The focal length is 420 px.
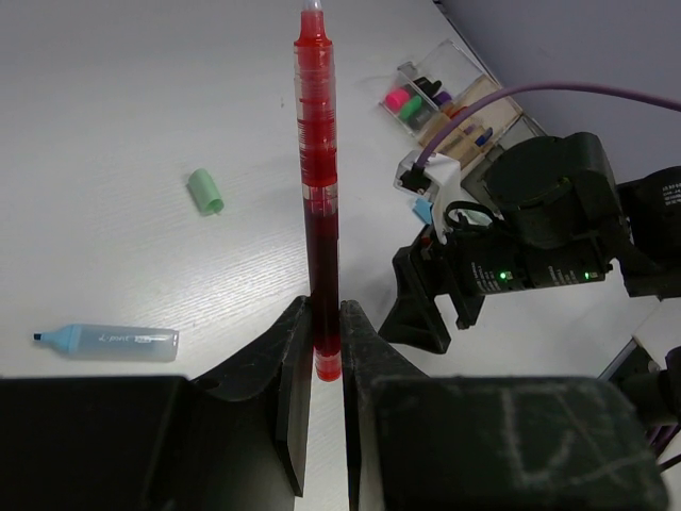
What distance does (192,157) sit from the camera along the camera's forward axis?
0.43 m

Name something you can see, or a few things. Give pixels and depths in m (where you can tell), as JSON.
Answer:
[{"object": "green eraser", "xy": [205, 191], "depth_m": 0.406}, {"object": "thin red pen", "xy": [317, 192], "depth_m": 0.104}, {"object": "clear compartment container", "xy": [447, 96]}, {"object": "pale blue highlighter", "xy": [106, 341], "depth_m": 0.321}]

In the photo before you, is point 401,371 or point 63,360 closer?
point 401,371

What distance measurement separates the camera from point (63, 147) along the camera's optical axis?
38.3 centimetres

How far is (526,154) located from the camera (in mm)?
270

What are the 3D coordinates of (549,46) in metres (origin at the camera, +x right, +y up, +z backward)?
(0.363, 0.380, -0.727)

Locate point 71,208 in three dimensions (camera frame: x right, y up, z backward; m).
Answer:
(-0.239, 0.047, -0.363)

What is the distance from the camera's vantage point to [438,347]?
363mm

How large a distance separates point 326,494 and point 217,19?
564mm

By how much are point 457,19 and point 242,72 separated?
0.55 meters

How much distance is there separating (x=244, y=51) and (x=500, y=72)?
527 millimetres

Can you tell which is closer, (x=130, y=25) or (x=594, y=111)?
(x=130, y=25)

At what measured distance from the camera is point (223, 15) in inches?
21.38

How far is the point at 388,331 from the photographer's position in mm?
399

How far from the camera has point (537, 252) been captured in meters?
0.30

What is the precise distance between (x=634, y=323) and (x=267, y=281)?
1.847 feet

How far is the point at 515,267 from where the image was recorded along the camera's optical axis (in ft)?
1.03

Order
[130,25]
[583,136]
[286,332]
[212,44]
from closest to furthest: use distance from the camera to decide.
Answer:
[286,332] → [583,136] → [130,25] → [212,44]
